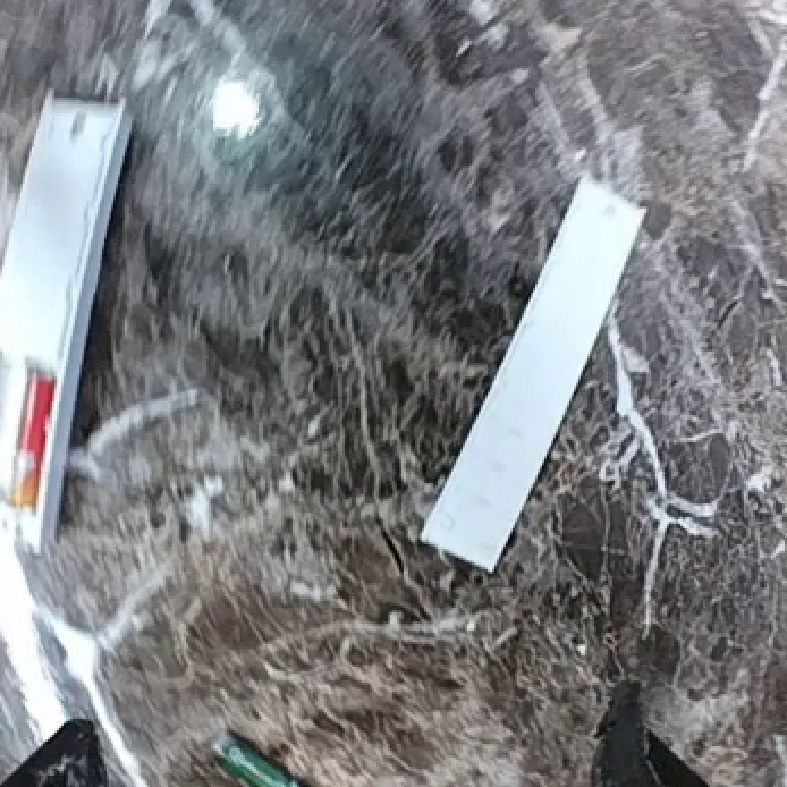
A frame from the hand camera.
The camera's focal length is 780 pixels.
If a person looks straight into the lens, is the red battery at (x=41, y=386) on their left side relative to the green battery at (x=239, y=756)?
=> No.
If only the right half of the picture were blacked out, would the green battery at (x=239, y=756) be mostly blacked out too?
=> No.
If I poke the red battery at (x=41, y=386) on its left side, will it slide toward the centre of the photo?
=> Yes.
